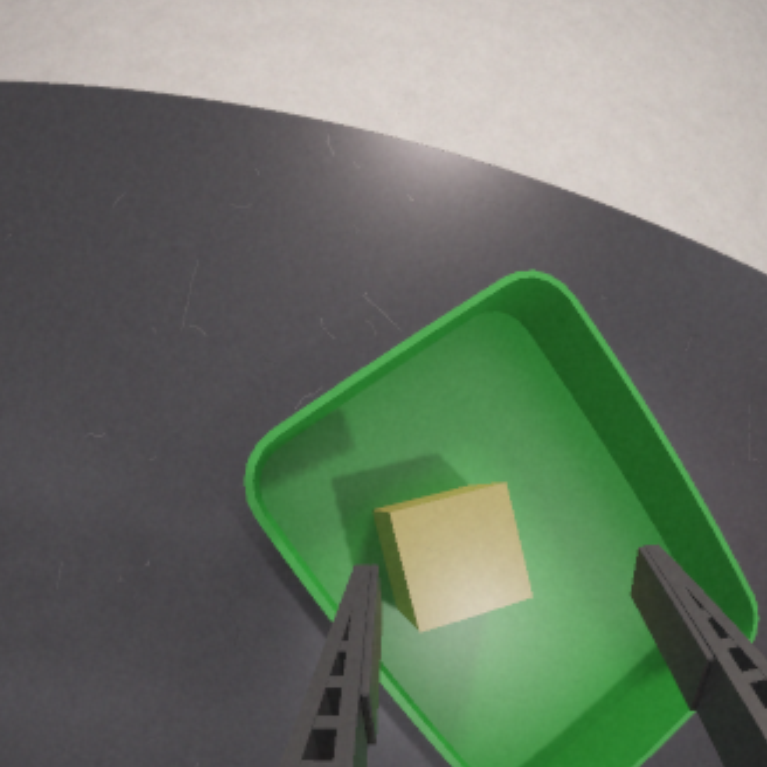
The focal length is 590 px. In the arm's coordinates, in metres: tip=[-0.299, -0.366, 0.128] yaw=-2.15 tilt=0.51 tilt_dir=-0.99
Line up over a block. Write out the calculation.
Block: at (452, 555)
Going straight down, the gripper lands at: (421, 549)
Gap right in the picture ≈ 0.012 m
Gap up in the picture ≈ -0.004 m
Picture right, in the arm's axes = (cos(yaw), sin(yaw)) = (cos(-2.15), sin(-2.15)) = (-0.547, -0.837)
Picture up, in the arm's axes = (-sin(yaw), cos(yaw)) = (0.837, -0.547)
Move = gap right * picture right + gap up * picture up = 0.012 * (-0.547, -0.837) + (-0.004) * (0.837, -0.547) = (-0.010, -0.008) m
Goal = tip + move = (-0.299, -0.366) + (-0.010, -0.008) = (-0.309, -0.374) m
Distance to move = sqrt((-0.010)^2 + (-0.008)^2) = 0.013 m
Lined up already (within 0.02 m)? 0.013 < 0.02, so yes
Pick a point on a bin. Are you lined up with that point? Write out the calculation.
Bin: at (581, 515)
Going straight down, the gripper lands at: (421, 549)
Gap right in the picture ≈ 0.098 m
Gap up in the picture ≈ 0.006 m
Picture right, in the arm's axes = (cos(yaw), sin(yaw)) = (cos(-2.15), sin(-2.15)) = (-0.547, -0.837)
Picture up, in the arm's axes = (-sin(yaw), cos(yaw)) = (0.837, -0.547)
Move = gap right * picture right + gap up * picture up = 0.098 * (-0.547, -0.837) + 0.006 * (0.837, -0.547) = (-0.049, -0.085) m
Goal = tip + move = (-0.299, -0.366) + (-0.049, -0.085) = (-0.348, -0.451) m
Distance to move = sqrt((-0.049)^2 + (-0.085)^2) = 0.098 m
Lined up (within 0.02 m)? 0.098 >= 0.02, so no
